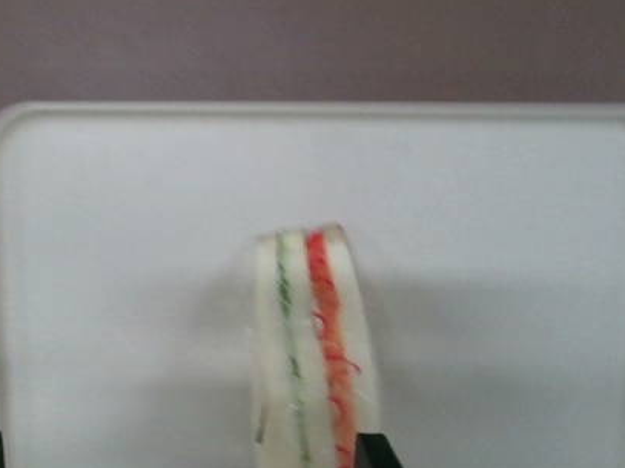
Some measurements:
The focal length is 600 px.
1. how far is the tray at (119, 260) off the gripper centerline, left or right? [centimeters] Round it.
left 5
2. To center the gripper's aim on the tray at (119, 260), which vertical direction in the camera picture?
up
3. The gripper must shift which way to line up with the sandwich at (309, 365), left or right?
right
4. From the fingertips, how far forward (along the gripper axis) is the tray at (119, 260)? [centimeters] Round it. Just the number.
18
